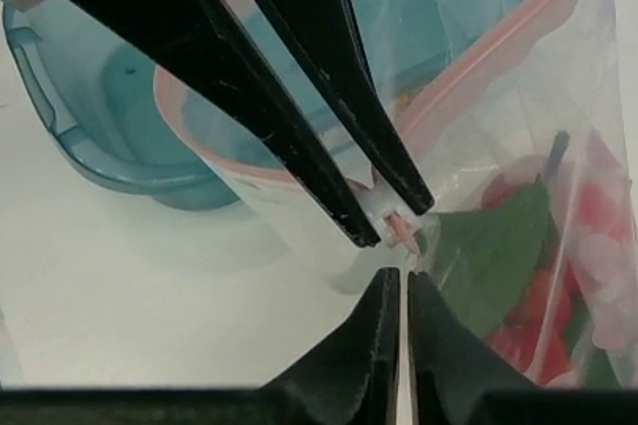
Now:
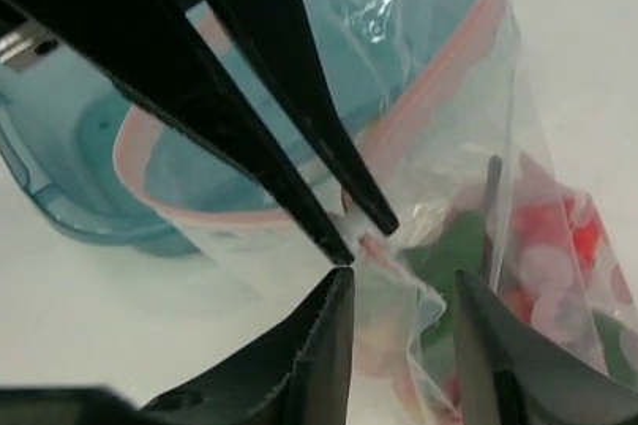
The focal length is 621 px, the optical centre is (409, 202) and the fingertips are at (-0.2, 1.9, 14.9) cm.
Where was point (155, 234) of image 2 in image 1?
[178, 186]
